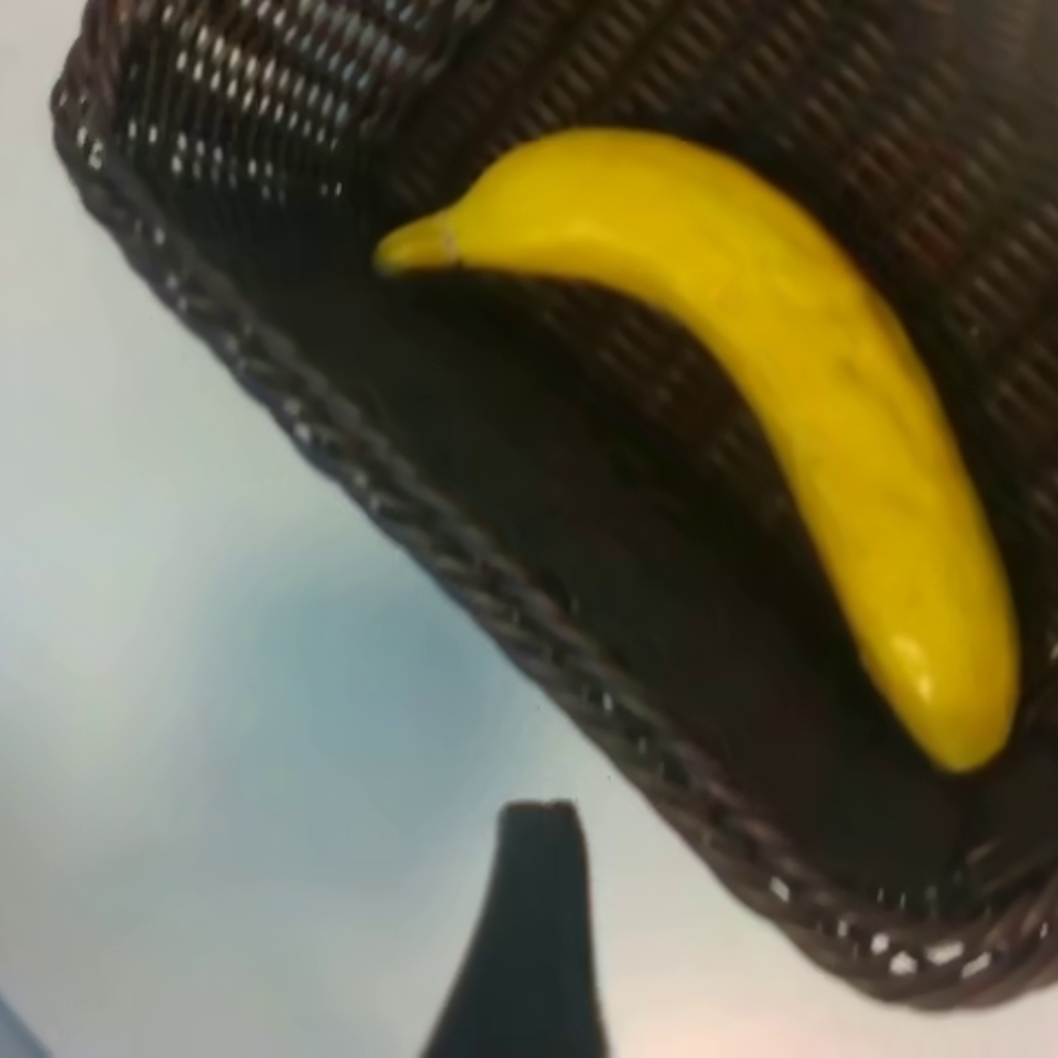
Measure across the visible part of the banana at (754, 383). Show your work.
Actual size ≈ 15.6 cm
Edges: (502, 159), (1012, 613)
Size in pixels = √((1012 - 502)² + (613 - 159)²) = 683 px
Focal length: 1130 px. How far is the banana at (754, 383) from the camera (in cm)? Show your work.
Depth = focal length × actual size / size in pixels = 1130 × 15.6 / 683 = 25.8 cm
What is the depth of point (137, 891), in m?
0.336
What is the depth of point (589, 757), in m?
0.295
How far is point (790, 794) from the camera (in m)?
0.221
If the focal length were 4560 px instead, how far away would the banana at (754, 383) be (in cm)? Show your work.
Depth = focal length × actual size / size in pixels = 4560 × 15.6 / 683 = 104.2 cm
